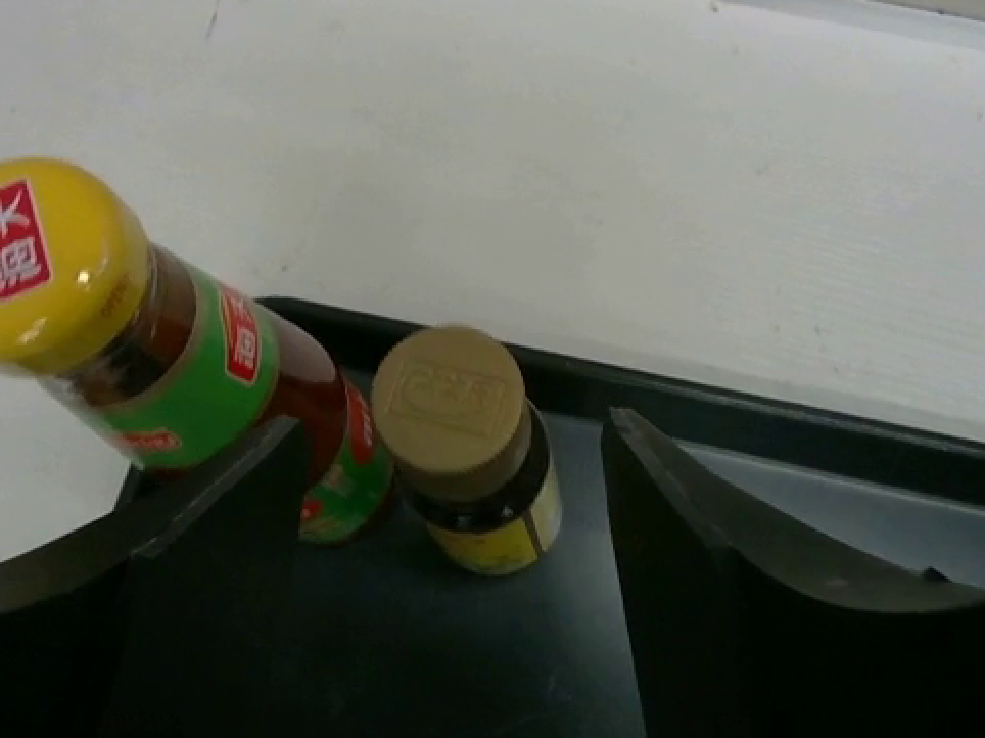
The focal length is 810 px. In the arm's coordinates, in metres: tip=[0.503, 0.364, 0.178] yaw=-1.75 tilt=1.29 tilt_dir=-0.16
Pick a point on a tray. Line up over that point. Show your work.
Tray: at (432, 687)
Where the gripper would land: (452, 432)
Offset right in the image ≈ -0.025 m
Offset up in the image ≈ -0.044 m
Image right, in the arm's axes = (cos(yaw), sin(yaw)) = (cos(-1.75), sin(-1.75)) = (-0.178, -0.984)
Image up, in the arm's axes = (-sin(yaw), cos(yaw)) = (0.984, -0.178)
Move = offset right × image right + offset up × image up = -0.025 × (-0.178, -0.984) + (-0.044) × (0.984, -0.178) = (-0.039, 0.032) m
Target = tip + move = (0.503, 0.364) + (-0.039, 0.032) = (0.464, 0.396) m
Length of the move = √((-0.039)² + 0.032²) = 0.050 m
Lined up to begin with (within 0.02 m)? 0.050 ≥ 0.02, so no
